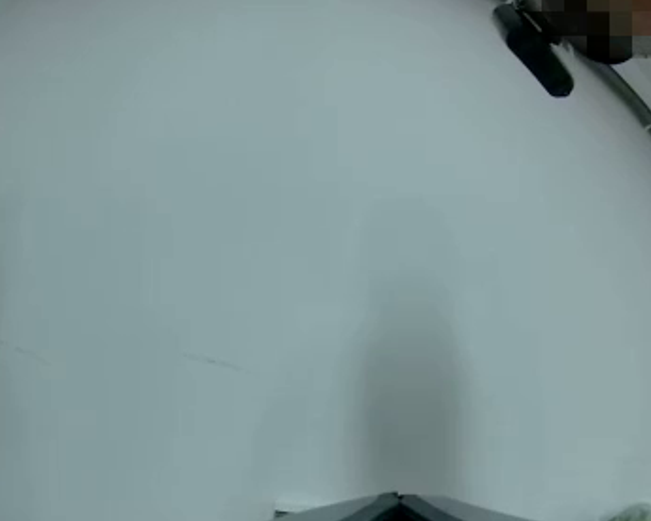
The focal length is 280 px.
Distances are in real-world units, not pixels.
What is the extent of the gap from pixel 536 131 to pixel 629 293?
0.63 metres

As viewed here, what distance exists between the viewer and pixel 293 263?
0.52m

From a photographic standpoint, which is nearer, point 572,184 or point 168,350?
point 168,350

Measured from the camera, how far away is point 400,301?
1.701 feet

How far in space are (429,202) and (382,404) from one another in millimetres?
427

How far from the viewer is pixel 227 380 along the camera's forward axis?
17.46 inches

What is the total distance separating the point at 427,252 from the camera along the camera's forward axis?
0.56m

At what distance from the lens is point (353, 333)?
0.49 metres

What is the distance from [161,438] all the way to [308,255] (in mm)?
401

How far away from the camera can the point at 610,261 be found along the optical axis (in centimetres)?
64.9

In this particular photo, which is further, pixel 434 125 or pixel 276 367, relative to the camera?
pixel 434 125

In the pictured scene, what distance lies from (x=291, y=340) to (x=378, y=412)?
0.653ft

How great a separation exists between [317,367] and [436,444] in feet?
0.91

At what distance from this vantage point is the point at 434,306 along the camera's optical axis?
0.52 meters

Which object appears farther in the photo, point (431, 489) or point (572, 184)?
point (572, 184)

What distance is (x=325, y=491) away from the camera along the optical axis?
38.8cm

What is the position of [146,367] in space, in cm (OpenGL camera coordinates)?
(-30.6, -15.5, -43.7)

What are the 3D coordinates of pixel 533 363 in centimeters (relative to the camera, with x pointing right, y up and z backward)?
(46.9, -21.2, -50.6)

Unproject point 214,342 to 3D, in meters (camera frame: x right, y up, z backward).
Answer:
(-0.188, -0.126, -0.462)

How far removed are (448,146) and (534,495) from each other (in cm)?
89.3

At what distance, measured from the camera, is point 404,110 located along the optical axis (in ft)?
2.22
